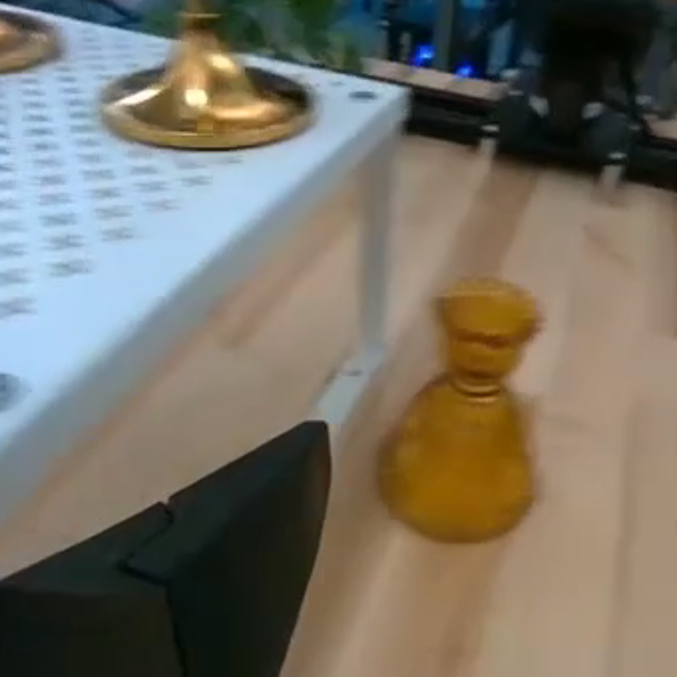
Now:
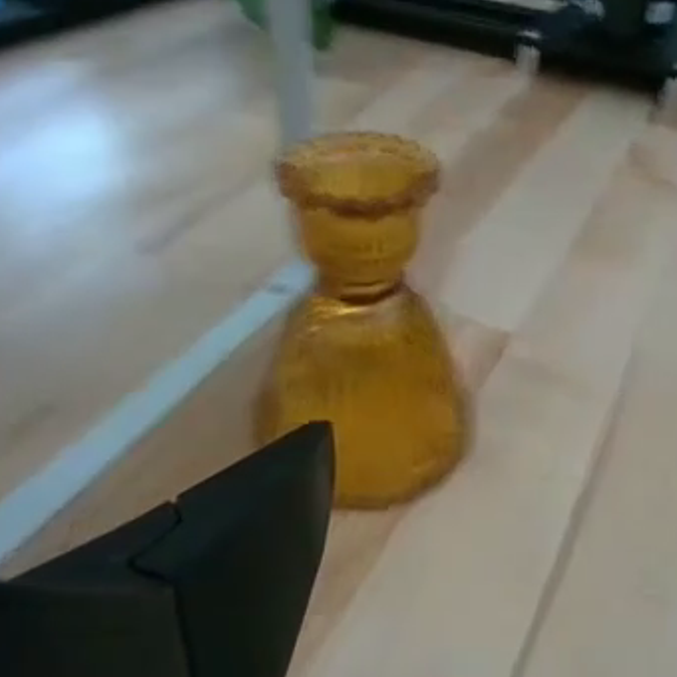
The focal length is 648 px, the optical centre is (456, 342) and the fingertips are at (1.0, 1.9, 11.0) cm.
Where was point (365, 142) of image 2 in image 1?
[491, 292]
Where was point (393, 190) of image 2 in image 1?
[510, 329]
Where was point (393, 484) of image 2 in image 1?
[495, 524]
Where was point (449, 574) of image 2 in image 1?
[547, 587]
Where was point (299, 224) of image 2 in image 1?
[446, 348]
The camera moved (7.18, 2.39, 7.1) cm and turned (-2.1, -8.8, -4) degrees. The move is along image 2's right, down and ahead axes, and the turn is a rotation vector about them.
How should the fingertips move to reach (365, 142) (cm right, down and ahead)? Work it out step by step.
Same point in image 1: (491, 292)
Lens distortion: small
Corrected for the turn = (491, 292) rotated by (2.1, 8.8, 4) degrees = (597, 273)
Parallax in x = 597 - 365 = 232 px
Pixels from centre = 597 - 456 = 141 px
Depth = (focal length * move right - pixels from centre * move ahead) / parallax = (648 * 7.18 - 141 * 7.1) / 232 = (4652.64 - 1001.1) / 232 = 3651.54 / 232 = 15.7 cm
Right of the camera = (x - centre x) * depth / focal length = (365 - 456) * 15.7 / 648 = -2.2 cm
Down from the camera = (y - centre y) * depth / focal length = (142 - 342) * 15.7 / 648 = -4.8 cm
From the fingertips = (right, down, depth) - fingertips = (-2.2, -4.8, 15.7) - (1.0, 1.9, 11.0) = (-3.2, -6.7, 4.7) cm
If I closed now, would that point be between the fingertips? no
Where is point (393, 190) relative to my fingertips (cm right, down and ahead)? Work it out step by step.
Same point in image 1: (510, 329)
Lens distortion: small
Corrected for the turn = (510, 329) rotated by (2.1, 8.8, 4) degrees = (614, 312)
Parallax in x = 614 - 393 = 221 px
Pixels from centre = 614 - 456 = 158 px
Depth = (focal length * move right - pixels from centre * move ahead) / parallax = (648 * 7.18 - 158 * 7.1) / 221 = (4652.64 - 1121.8) / 221 = 3530.84 / 221 = 16.0 cm
Right of the camera = (x - centre x) * depth / focal length = (393 - 456) * 16.0 / 648 = -1.6 cm
Down from the camera = (y - centre y) * depth / focal length = (190 - 342) * 16.0 / 648 = -3.8 cm
From the fingertips = (right, down, depth) - fingertips = (-1.6, -3.8, 16.0) - (1.0, 1.9, 11.0) = (-2.6, -5.7, 5.0) cm
If I closed now, would that point be between the fingertips? no
